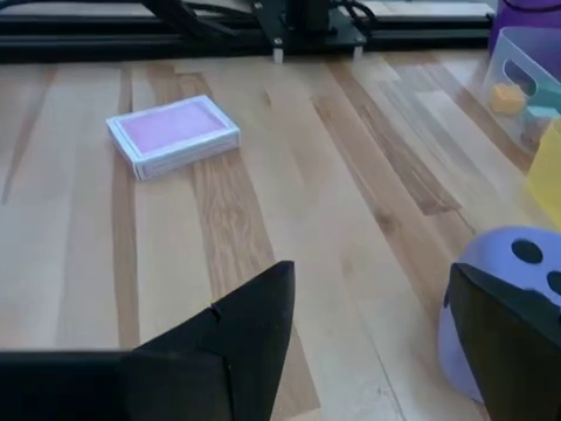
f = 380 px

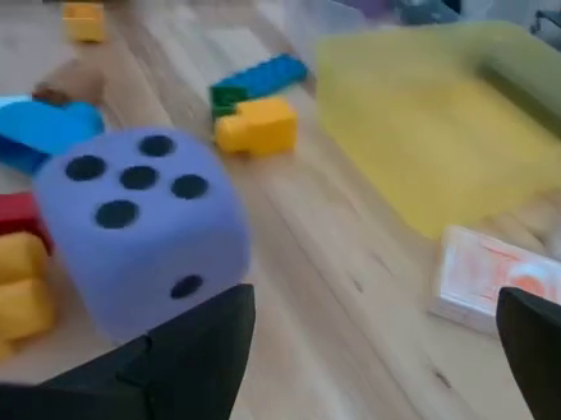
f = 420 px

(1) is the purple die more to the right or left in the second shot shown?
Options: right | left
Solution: left
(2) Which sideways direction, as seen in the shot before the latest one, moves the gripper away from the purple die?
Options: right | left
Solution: left
